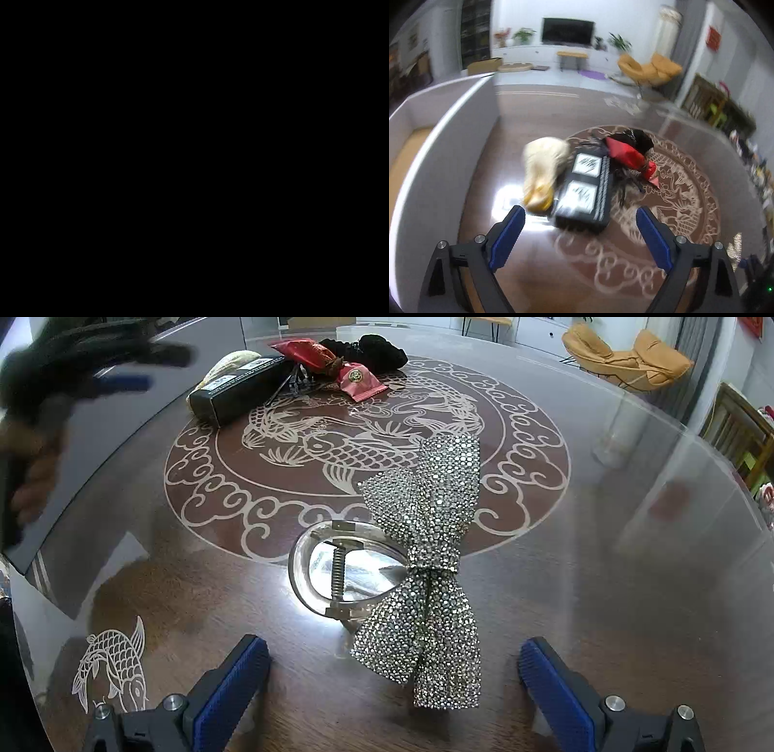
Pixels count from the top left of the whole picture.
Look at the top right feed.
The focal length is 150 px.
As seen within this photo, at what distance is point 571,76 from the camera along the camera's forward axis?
2.077 meters

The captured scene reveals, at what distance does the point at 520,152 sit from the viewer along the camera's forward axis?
22.9 cm

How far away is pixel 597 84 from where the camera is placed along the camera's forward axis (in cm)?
199.3

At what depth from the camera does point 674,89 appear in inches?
80.35

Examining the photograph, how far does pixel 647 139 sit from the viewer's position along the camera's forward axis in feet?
0.822

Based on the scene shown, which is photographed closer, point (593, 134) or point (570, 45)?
point (593, 134)

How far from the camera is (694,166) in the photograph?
0.291 metres

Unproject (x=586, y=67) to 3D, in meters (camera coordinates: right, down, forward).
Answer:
(0.102, -1.570, 2.362)

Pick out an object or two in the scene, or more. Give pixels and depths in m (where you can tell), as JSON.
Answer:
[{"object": "white open-topped bin", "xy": [447, 118]}, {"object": "black cloth", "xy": [639, 139], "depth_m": 0.250}, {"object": "red packet", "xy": [630, 155], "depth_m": 0.191}]

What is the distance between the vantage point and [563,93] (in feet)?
1.314

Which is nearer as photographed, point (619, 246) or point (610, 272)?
point (610, 272)

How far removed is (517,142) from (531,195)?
123mm

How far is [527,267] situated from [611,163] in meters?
0.163

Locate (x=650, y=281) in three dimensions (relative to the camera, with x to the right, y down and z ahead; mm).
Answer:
(86, 151, 124)

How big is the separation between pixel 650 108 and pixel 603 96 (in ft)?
0.539

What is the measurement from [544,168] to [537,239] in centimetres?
8.2

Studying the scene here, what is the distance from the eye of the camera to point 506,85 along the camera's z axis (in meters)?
0.404

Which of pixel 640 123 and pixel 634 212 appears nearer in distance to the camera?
pixel 634 212
